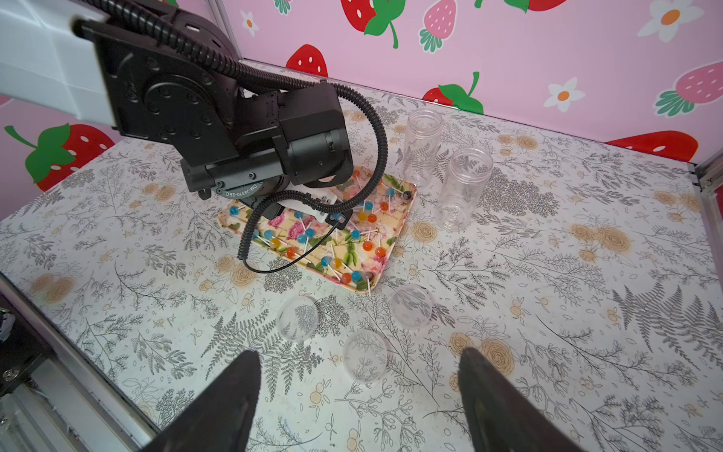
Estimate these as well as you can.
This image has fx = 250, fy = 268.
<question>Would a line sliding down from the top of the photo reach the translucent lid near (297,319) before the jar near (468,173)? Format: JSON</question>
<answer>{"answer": "no"}</answer>
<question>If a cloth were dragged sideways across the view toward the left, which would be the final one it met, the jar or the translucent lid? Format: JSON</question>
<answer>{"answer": "the translucent lid"}</answer>
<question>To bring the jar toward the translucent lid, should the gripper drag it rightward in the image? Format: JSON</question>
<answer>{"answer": "no"}</answer>
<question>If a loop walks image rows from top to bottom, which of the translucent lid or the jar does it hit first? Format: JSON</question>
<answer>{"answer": "the jar"}</answer>
